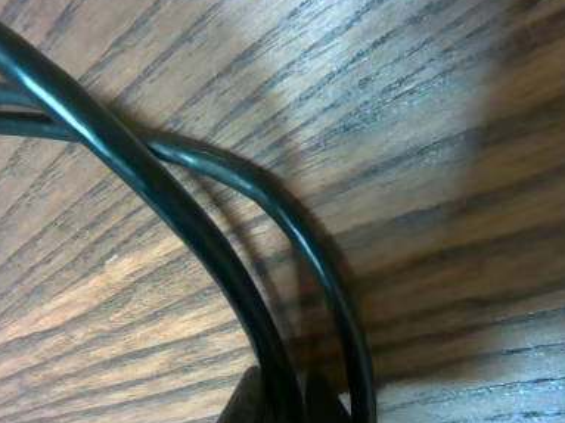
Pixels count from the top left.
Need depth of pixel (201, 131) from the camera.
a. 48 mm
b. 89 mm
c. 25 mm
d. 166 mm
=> b.
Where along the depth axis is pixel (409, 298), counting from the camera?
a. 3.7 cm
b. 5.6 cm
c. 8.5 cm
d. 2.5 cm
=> c.
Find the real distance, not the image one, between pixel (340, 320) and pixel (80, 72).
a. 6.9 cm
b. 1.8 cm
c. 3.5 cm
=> a.
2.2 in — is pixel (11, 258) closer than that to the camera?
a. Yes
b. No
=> b.
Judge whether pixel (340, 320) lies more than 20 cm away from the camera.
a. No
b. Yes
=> a.
